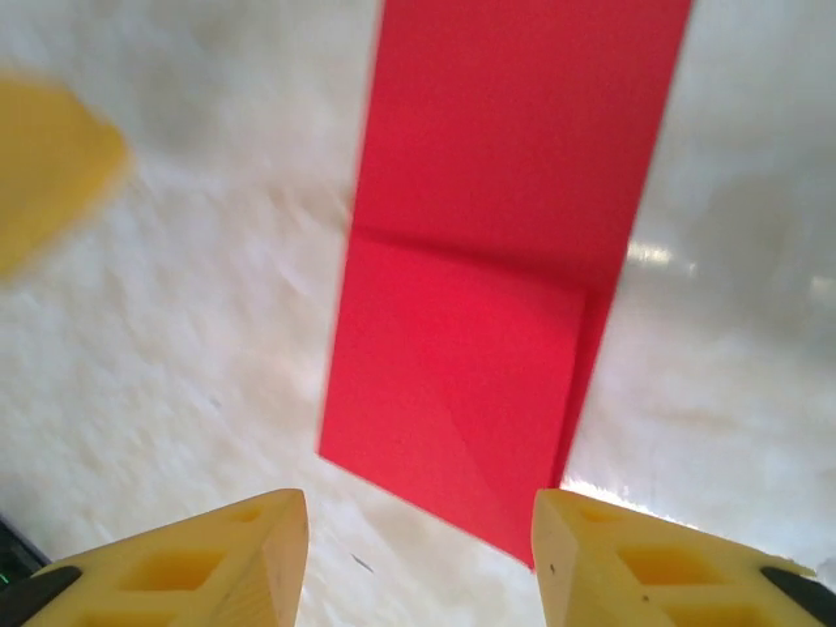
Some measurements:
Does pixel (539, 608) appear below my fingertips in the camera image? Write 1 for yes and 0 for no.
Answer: 1
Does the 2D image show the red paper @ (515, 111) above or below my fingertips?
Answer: above
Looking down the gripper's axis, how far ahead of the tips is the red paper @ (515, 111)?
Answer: 9.3 centimeters
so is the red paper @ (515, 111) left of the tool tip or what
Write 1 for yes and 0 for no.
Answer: 0
